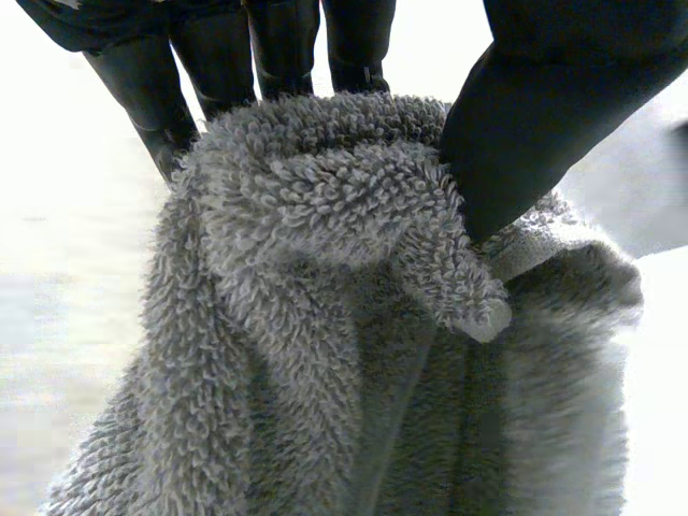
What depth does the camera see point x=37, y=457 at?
45.4 cm.
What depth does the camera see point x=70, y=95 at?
55.9 cm.
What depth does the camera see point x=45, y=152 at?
52.9 cm.
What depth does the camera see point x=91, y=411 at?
48.8 cm.
